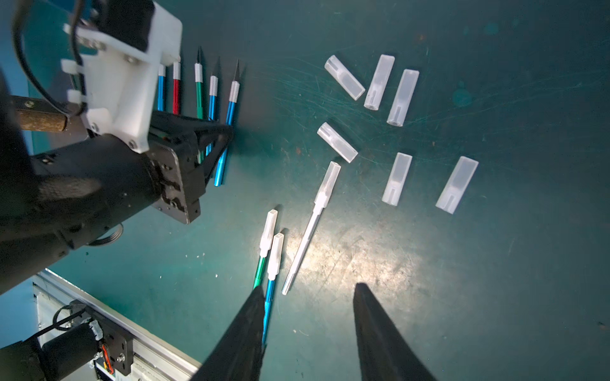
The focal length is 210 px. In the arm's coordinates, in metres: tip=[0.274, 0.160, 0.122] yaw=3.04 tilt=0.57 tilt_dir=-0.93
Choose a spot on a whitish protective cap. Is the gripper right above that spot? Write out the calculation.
Whitish protective cap: at (401, 165)
Spot straight below the gripper: (355, 231)
Error right in the image ≈ 0.037 m
Error up in the image ≈ 0.058 m
Image right, in the arm's axes = (cos(yaw), sin(yaw)) = (cos(3.04), sin(3.04)) = (-0.995, 0.101)
Image up, in the arm's axes = (-sin(yaw), cos(yaw)) = (-0.101, -0.995)
Move = error right * image right + error up * image up = 0.037 * (-0.995, 0.101) + 0.058 * (-0.101, -0.995) = (-0.043, -0.054) m
New position = tip + move = (0.274, 0.160) + (-0.043, -0.054) = (0.231, 0.106) m
Distance to move = sqrt((-0.043)^2 + (-0.054)^2) = 0.069 m
Lined up (within 0.02 m)? 0.069 >= 0.02, so no
